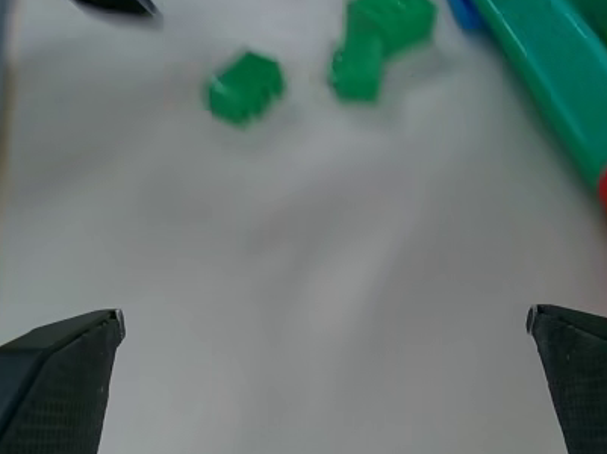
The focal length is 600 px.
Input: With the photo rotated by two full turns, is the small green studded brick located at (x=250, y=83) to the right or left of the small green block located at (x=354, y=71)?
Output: left
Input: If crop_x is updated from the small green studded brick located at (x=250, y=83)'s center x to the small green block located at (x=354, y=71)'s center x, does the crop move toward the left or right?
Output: right
